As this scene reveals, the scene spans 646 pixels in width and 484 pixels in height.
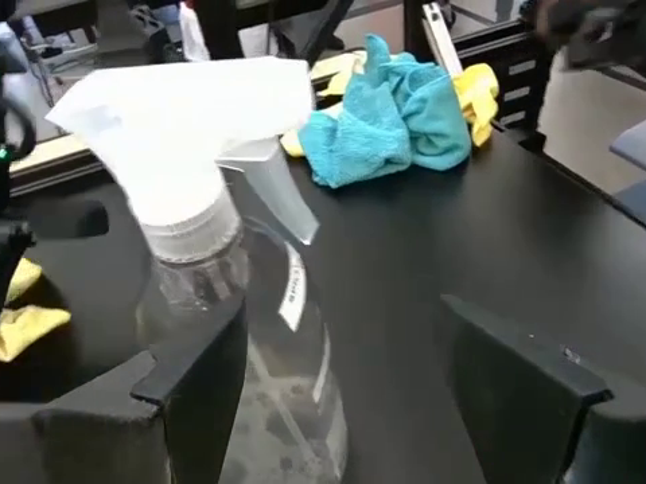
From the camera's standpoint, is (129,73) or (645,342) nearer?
(129,73)

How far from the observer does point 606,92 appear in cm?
213.4

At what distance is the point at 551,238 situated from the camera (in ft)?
1.282

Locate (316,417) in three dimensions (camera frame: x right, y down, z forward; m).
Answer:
(-0.003, 0.082, 0.203)

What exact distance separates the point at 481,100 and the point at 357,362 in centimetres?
33.4

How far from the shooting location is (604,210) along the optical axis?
409 mm

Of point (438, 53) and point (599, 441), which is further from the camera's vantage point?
point (438, 53)

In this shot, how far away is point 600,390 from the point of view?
0.205 feet

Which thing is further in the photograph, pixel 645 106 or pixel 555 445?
pixel 645 106

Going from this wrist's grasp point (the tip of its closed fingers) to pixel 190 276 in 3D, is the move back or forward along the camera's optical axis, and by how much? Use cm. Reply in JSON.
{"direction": "forward", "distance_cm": 3.8}

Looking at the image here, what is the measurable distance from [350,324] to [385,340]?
3.1 cm

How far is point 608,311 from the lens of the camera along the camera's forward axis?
1.085ft

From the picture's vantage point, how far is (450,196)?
449mm

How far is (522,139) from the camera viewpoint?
1.649ft

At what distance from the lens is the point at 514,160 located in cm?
47.9

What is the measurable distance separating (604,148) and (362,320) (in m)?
1.898

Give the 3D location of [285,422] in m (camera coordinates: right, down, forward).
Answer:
(-0.017, 0.081, 0.193)

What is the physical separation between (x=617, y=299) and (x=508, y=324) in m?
0.311

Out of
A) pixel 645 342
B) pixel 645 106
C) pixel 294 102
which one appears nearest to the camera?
pixel 294 102

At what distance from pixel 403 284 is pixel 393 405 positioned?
0.109m

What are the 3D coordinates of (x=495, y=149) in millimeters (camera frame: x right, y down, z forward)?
(192, -103, 495)

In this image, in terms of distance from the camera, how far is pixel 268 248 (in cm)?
16.4

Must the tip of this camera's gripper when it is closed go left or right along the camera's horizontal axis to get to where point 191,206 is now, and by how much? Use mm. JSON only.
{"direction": "left", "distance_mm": 46}

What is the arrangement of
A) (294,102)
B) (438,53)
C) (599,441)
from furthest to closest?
1. (438,53)
2. (294,102)
3. (599,441)

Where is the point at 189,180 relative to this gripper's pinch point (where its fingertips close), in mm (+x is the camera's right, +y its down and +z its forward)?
(-45, -39, 20)

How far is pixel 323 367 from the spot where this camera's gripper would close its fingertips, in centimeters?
9.4

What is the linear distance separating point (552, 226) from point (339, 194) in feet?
0.679
